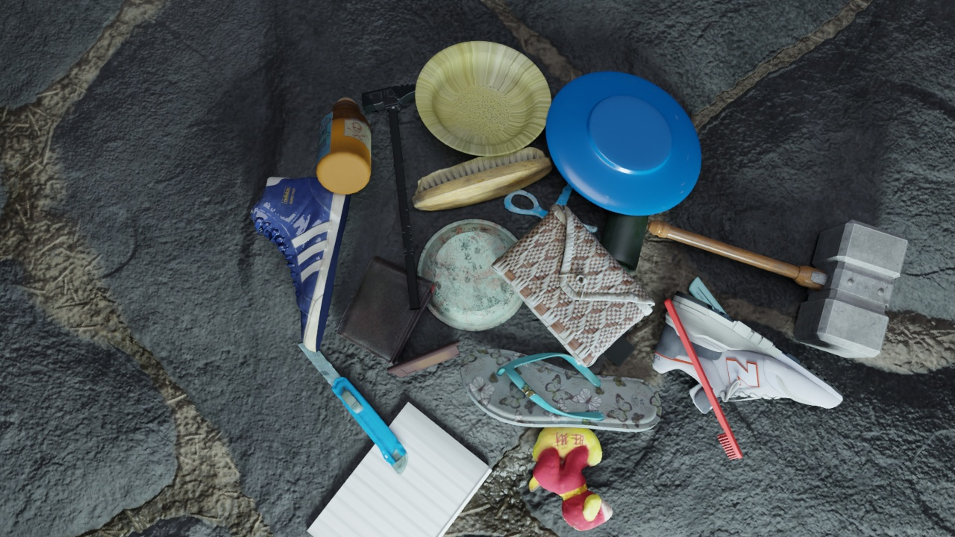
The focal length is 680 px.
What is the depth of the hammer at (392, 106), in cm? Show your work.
Edges: (402, 84), (409, 308)
Real size parallel to the image plane ≈ 29.7 cm
Size in pixels = sqrt((409 - 402)^2 + (308 - 84)^2) = 224 px
Depth = focal length * real size / size in pixels = 680 * 29.7 / 224 = 90.2 cm
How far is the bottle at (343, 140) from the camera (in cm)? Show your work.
Edges: (351, 99), (337, 194)
Real size parallel to the image plane ≈ 12.7 cm
Size in pixels = sqrt((351 - 337)^2 + (194 - 99)^2) = 96 px
Depth = focal length * real size / size in pixels = 680 * 12.7 / 96 = 90.0 cm
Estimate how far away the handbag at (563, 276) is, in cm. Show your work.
Edges: (527, 233), (620, 337)
Real size parallel to the image plane ≈ 17.8 cm
Size in pixels = sqrt((620 - 527)^2 + (337 - 233)^2) = 140 px
Depth = focal length * real size / size in pixels = 680 * 17.8 / 140 = 86.5 cm
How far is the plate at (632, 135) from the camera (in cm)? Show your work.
Edges: (547, 144), (700, 144)
Real size parallel to the image plane ≈ 20.6 cm
Size in pixels = 700 - 547 = 153 px
Depth = focal length * real size / size in pixels = 680 * 20.6 / 153 = 91.6 cm
